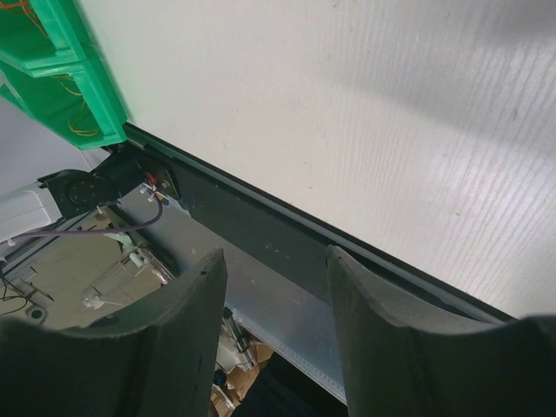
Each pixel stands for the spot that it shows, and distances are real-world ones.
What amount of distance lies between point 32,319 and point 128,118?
69.6 cm

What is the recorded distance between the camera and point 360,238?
334mm

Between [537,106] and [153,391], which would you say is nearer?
[153,391]

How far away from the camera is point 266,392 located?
3.031 feet

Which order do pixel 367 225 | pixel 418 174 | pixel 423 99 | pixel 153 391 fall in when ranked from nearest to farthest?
pixel 153 391
pixel 423 99
pixel 418 174
pixel 367 225

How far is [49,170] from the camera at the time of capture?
2.521 ft

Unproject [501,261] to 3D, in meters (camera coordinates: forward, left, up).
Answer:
(0.243, -0.161, -0.035)

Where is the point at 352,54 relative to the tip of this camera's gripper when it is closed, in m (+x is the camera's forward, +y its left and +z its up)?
(0.063, -0.048, 0.118)

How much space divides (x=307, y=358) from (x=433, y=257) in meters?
0.513

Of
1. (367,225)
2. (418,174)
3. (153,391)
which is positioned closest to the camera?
(153,391)

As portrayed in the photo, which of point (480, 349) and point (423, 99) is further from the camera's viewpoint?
point (423, 99)

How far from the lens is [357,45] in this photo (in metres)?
0.207

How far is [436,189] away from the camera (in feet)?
0.782

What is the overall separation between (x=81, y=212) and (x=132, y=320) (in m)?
0.496

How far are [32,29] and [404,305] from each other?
1.867 feet

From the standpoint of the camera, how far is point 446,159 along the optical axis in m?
0.218

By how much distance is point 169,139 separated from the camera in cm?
45.8

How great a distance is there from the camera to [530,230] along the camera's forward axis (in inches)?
8.40

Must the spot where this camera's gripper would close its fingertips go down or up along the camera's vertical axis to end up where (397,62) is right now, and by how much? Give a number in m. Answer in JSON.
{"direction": "up", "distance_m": 0.106}

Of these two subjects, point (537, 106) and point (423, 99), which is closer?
point (537, 106)

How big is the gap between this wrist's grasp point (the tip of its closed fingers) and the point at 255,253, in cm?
36.8

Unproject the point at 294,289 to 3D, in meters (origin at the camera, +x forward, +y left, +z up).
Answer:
(0.516, -0.023, -0.116)

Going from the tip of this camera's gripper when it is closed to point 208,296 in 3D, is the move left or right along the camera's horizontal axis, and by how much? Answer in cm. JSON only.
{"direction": "left", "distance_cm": 2.2}

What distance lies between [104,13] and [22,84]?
0.240 m

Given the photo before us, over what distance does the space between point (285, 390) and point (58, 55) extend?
2.939ft

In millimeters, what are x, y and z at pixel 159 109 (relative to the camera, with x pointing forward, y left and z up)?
(420, 149, 130)

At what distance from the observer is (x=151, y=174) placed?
55.9cm
